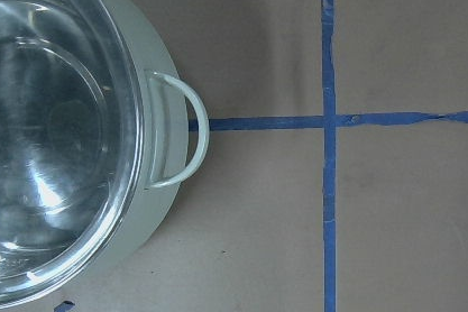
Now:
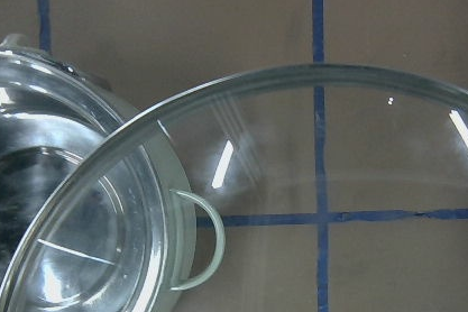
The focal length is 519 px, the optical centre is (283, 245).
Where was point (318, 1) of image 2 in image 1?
out of view
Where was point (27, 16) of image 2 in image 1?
out of view
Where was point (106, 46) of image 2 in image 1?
out of view
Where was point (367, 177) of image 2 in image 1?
[381, 74]
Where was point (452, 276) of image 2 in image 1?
out of view
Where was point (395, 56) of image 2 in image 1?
out of view
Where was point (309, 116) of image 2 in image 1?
[315, 2]
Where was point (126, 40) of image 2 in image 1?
out of view
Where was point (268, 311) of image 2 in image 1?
[270, 225]
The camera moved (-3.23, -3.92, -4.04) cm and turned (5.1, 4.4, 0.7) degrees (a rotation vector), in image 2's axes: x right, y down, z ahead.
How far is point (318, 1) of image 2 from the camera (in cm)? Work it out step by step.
In image 1: out of view, so can't triangulate
Depth by eye ≈ 46.3 cm
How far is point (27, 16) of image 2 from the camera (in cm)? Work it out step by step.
In image 1: out of view, so can't triangulate
Depth by eye ≈ 45.6 cm
